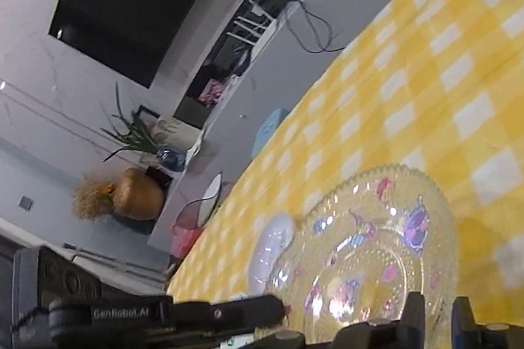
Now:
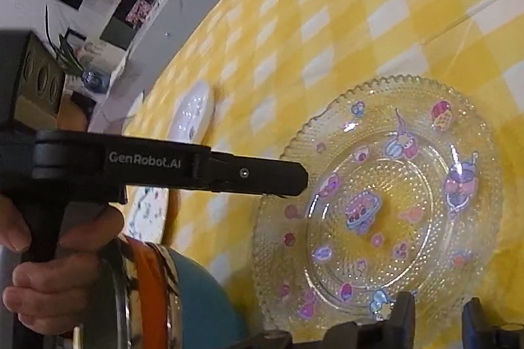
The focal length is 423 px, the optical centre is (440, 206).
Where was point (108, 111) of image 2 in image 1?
[185, 188]
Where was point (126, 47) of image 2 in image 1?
[201, 126]
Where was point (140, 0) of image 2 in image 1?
[213, 81]
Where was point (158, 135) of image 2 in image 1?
[238, 252]
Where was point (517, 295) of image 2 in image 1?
out of view
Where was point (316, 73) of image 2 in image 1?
hidden
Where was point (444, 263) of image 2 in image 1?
out of view
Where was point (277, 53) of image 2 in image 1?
hidden
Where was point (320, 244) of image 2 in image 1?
out of view
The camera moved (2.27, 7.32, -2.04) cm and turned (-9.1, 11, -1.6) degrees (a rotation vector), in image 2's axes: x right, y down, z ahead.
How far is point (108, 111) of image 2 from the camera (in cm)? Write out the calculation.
Same point in image 1: (185, 188)
Lens distortion: too large to triangulate
Depth by eye ≈ 170.3 cm
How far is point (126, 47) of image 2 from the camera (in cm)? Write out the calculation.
Same point in image 1: (201, 126)
Lens distortion: too large to triangulate
Depth by eye ≈ 165.0 cm
